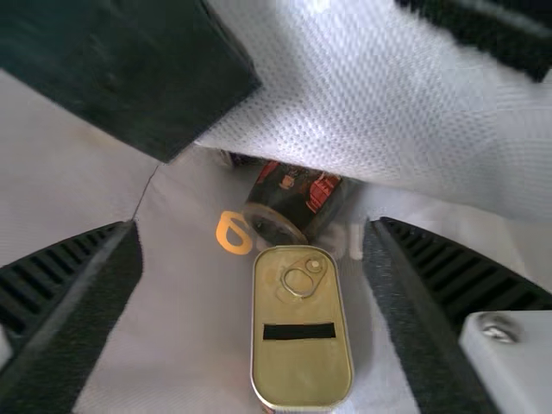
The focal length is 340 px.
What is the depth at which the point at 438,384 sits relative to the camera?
6.6cm

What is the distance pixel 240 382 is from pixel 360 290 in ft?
0.363

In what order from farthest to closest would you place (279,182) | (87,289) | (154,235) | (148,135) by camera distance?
1. (154,235)
2. (279,182)
3. (87,289)
4. (148,135)

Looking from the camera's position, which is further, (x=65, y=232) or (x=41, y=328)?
(x=65, y=232)

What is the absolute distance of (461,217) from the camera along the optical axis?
284mm

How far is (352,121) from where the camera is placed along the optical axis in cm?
6.3

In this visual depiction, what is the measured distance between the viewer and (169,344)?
0.253 metres

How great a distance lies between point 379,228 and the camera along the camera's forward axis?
0.355ft

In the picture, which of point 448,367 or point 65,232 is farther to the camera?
point 65,232

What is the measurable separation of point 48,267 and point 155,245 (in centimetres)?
21.7

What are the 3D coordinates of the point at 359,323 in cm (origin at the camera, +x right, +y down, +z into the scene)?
(6.1, 8.6, 24.9)

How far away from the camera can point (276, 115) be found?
2.56 inches

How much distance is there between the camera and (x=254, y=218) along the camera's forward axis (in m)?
0.255

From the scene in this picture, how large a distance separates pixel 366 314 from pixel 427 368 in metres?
0.190

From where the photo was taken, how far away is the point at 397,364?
0.232 metres

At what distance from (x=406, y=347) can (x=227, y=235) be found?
222 mm

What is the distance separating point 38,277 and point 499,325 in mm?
100

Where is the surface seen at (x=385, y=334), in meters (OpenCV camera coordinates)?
(0.078, 0.092, 0.243)

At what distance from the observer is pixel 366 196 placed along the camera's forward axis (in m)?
0.303

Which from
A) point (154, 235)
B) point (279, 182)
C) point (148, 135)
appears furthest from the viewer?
point (154, 235)

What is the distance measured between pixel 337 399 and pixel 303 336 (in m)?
0.038

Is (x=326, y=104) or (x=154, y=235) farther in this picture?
(x=154, y=235)

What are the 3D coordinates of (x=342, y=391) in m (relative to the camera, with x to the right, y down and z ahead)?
(0.037, 0.102, 0.187)
